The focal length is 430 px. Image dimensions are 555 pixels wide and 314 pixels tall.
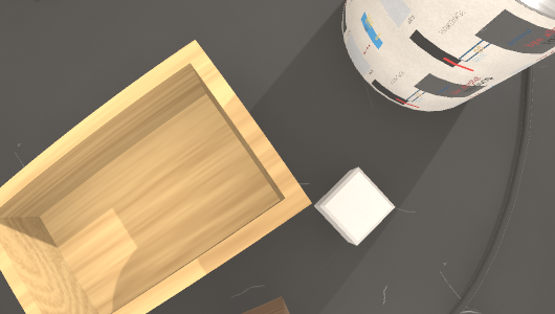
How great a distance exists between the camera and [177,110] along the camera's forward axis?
177 millimetres

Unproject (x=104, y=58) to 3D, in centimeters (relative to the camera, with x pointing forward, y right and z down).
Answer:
(18.7, -8.0, -4.8)

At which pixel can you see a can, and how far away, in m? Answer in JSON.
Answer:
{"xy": [474, 10], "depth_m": 0.096}

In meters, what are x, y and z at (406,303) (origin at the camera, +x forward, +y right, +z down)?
(0.178, 0.059, 0.063)

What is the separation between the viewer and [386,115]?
0.615 feet

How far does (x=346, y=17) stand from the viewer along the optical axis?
17.7 centimetres

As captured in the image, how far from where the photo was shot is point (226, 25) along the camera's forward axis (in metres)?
0.19

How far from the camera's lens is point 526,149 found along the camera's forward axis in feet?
0.60

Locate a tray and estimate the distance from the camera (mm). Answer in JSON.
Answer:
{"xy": [136, 204], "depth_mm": 177}

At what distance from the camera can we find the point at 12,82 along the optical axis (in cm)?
18.5

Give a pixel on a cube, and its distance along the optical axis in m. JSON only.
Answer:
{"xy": [354, 206], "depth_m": 0.161}

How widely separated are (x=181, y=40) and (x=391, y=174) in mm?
111

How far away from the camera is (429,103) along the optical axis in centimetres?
17.0

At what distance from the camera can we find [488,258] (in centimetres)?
17.8

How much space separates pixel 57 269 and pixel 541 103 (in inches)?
9.53
